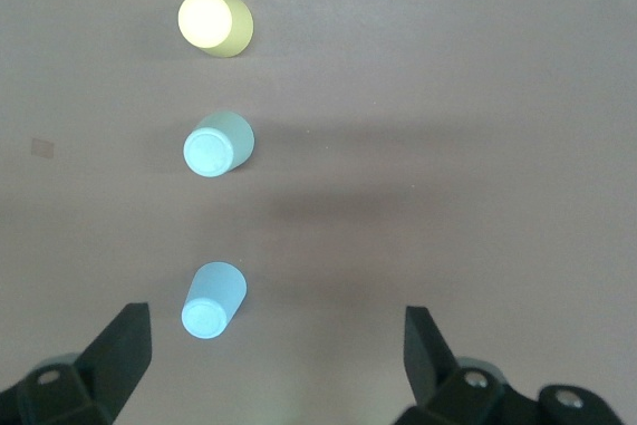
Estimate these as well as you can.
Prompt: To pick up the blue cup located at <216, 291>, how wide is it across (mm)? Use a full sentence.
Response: The real-world width of the blue cup located at <216, 291> is close to 64 millimeters.

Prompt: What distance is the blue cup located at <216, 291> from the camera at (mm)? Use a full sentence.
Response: The depth of the blue cup located at <216, 291> is 537 millimeters.

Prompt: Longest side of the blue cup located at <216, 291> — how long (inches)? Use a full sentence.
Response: A ruler laid along the blue cup located at <216, 291> would read about 4.0 inches.

